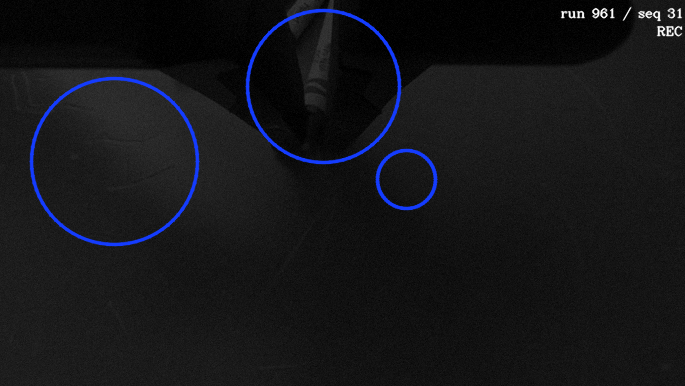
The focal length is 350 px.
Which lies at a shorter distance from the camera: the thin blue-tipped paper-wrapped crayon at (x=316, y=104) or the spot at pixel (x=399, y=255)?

Between the thin blue-tipped paper-wrapped crayon at (x=316, y=104) and the spot at pixel (x=399, y=255), the one that comes first in depth is the spot at pixel (x=399, y=255).

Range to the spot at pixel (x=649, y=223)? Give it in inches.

The spot at pixel (x=649, y=223) has a depth from the camera of 3.2 in.

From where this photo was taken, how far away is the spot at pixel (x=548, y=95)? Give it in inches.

In camera coordinates, the spot at pixel (x=548, y=95) has a depth of 4.1 in.

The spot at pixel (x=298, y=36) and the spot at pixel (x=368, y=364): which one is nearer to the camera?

The nearer to the camera, of the spot at pixel (x=298, y=36) and the spot at pixel (x=368, y=364), is the spot at pixel (x=368, y=364).

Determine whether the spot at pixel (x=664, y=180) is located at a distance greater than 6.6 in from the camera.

No.

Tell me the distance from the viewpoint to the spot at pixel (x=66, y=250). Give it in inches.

In this image, the depth of the spot at pixel (x=66, y=250) is roughly 3.5 in.

